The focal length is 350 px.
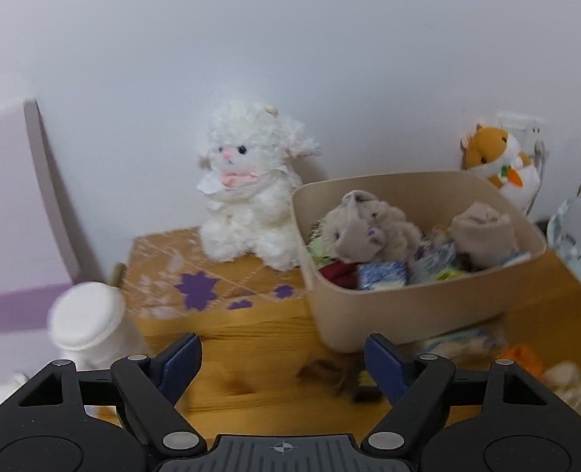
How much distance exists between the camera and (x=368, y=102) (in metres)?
0.514

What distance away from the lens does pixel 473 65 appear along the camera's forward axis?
49.0 cm

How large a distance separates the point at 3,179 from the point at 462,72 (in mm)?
759

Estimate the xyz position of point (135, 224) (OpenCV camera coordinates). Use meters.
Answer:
(-0.274, -0.023, 0.575)

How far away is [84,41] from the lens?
37.1cm

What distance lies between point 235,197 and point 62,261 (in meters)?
0.305

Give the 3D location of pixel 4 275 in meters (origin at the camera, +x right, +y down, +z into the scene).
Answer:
(-0.503, 0.059, 0.458)

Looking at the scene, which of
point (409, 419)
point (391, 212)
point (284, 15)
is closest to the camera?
point (409, 419)

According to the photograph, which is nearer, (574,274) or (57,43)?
(57,43)

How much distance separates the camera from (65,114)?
429mm

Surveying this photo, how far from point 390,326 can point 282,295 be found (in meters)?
0.169

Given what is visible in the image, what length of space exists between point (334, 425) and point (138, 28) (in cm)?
55.1

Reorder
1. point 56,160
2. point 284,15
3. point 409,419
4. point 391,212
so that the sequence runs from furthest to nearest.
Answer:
point 56,160, point 284,15, point 391,212, point 409,419

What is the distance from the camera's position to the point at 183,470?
50mm

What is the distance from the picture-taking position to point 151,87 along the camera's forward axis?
44.1 centimetres

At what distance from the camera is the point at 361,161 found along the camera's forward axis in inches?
22.66

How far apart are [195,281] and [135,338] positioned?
0.227 metres

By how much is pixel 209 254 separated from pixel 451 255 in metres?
0.340

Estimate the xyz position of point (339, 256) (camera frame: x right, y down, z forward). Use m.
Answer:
(0.051, 0.021, 0.365)

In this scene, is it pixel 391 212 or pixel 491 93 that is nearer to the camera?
pixel 391 212

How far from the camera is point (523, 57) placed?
0.484 meters

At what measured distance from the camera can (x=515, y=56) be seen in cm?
48.3

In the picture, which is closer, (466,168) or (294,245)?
(294,245)
